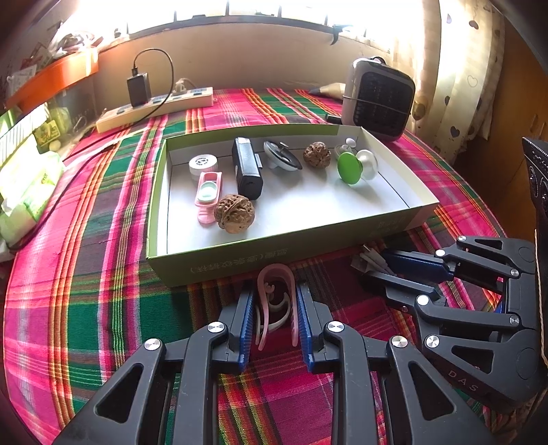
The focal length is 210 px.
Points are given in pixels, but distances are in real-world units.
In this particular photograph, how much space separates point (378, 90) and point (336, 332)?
0.327 meters

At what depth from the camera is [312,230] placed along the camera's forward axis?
119 mm

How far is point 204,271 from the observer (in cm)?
11.8

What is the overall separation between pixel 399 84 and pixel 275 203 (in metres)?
0.279

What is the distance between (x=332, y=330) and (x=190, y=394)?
0.057 meters

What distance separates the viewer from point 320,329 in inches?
3.00

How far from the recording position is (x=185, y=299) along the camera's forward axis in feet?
0.399

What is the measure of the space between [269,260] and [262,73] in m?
0.564

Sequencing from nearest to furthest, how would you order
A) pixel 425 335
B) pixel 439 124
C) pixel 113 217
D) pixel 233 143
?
pixel 425 335
pixel 113 217
pixel 233 143
pixel 439 124

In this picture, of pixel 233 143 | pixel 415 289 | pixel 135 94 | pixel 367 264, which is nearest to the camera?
pixel 415 289

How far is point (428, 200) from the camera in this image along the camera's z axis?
6.54 inches

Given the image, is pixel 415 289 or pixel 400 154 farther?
pixel 400 154

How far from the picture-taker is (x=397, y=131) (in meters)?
0.277

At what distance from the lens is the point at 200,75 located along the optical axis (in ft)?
1.382

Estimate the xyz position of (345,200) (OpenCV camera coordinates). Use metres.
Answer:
(0.068, -0.031, 0.191)

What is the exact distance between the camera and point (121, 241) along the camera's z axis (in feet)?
0.466

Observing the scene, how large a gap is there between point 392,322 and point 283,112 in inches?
14.00

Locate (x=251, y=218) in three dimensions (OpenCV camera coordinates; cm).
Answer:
(-1.5, -1.0, 14.7)

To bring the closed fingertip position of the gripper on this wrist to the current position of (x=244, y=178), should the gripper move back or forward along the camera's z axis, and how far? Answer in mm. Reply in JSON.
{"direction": "forward", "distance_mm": 28}

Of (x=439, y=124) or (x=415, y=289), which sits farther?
(x=439, y=124)

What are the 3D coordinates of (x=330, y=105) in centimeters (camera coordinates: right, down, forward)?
(12.9, -29.3, 40.9)

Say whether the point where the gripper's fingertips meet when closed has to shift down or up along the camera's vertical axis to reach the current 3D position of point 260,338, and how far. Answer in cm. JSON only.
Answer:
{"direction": "down", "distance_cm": 2.4}

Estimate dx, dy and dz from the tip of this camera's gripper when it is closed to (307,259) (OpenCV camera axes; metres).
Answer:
(0.024, -0.016, 0.017)

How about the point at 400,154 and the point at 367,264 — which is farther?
the point at 400,154

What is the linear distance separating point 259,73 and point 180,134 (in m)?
0.374

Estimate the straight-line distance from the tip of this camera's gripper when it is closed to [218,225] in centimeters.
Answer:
6.4

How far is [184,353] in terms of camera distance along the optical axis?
6.5 cm
